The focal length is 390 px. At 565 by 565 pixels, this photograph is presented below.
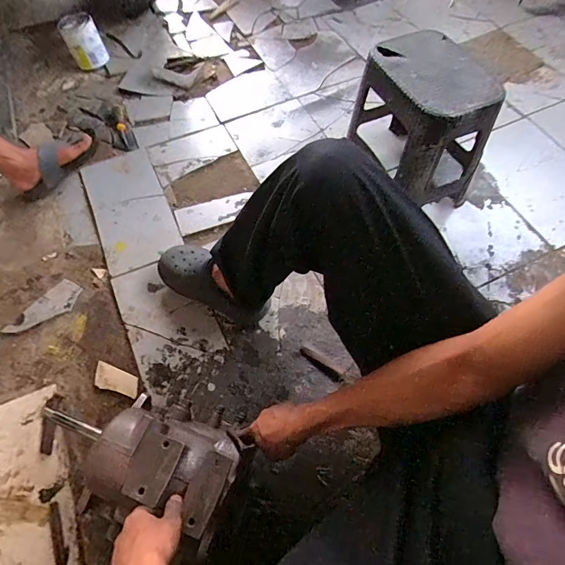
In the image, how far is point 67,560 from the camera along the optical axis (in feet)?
2.211

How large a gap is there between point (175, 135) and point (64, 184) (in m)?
0.341

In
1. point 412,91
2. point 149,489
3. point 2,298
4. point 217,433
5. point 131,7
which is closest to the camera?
point 149,489

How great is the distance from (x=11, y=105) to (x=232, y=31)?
786 mm

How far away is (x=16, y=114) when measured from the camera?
1.220 m

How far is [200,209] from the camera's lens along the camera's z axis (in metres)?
1.035

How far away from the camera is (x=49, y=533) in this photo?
0.698 metres

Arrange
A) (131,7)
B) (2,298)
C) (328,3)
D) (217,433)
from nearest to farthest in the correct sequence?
1. (217,433)
2. (2,298)
3. (131,7)
4. (328,3)

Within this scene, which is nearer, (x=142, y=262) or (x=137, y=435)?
(x=137, y=435)

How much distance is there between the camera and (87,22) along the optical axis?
1236 millimetres

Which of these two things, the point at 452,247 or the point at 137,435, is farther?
the point at 452,247

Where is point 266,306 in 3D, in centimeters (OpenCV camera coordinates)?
(-3.6, 5.3, 87.8)

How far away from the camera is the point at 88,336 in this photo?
0.871 m

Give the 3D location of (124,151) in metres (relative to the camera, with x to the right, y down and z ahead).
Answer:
(-0.461, -0.383, 1.143)

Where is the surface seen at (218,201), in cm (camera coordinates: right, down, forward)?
(-17.1, -21.7, 104.4)

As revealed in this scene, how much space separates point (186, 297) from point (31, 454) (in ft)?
1.388

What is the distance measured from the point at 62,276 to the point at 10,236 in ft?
0.685

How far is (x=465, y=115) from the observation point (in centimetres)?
75.8

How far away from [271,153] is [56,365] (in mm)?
761

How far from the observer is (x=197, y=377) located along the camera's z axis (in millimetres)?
812

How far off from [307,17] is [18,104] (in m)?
1.000

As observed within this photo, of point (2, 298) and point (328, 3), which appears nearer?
point (2, 298)

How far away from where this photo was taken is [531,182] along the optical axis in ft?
3.444
